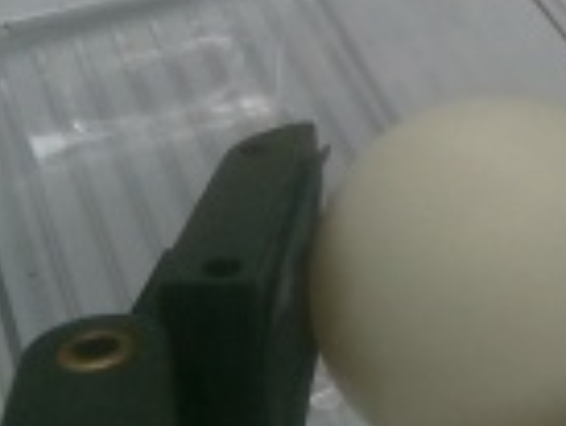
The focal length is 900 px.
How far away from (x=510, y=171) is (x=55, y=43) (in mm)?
192

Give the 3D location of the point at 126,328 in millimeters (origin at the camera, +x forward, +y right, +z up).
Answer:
(74, -12, -9)

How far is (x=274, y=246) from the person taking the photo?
0.079m

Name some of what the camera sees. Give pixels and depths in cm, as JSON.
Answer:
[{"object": "matte cream-white ball", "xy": [501, 283], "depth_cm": 6.9}]

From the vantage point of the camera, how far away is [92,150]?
0.223 metres

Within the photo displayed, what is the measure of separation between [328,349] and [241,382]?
0.048ft

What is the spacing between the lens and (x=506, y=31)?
0.249 meters

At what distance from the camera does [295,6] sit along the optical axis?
0.251 m

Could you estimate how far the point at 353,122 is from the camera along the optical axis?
229 millimetres

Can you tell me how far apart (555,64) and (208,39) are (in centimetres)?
9.6

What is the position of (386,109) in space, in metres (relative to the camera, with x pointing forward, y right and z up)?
(0.232, 0.027, 0.027)

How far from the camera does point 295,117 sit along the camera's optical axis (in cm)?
22.9

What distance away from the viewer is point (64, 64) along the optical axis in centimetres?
23.7

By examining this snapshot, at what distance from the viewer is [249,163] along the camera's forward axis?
0.096 meters
